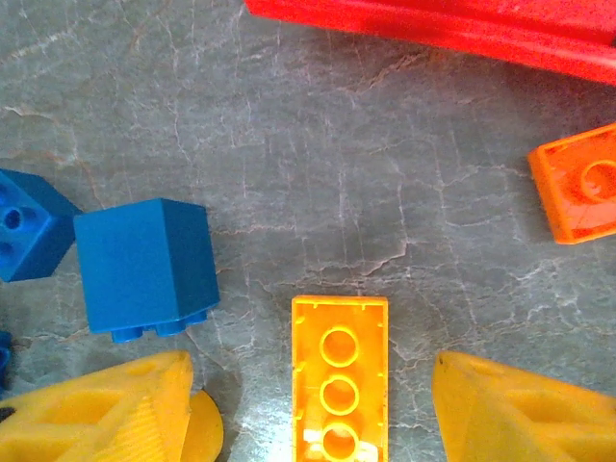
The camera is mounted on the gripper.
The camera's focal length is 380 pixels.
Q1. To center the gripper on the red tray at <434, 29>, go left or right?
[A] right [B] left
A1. [A] right

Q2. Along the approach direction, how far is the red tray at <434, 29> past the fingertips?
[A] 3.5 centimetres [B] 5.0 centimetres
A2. [B] 5.0 centimetres

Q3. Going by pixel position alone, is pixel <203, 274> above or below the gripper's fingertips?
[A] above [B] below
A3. [A] above

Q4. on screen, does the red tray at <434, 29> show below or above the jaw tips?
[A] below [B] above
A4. [B] above

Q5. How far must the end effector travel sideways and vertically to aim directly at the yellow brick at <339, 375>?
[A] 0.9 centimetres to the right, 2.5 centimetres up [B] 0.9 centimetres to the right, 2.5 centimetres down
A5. [B] 0.9 centimetres to the right, 2.5 centimetres down

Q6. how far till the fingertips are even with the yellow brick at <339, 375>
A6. 2.1 centimetres

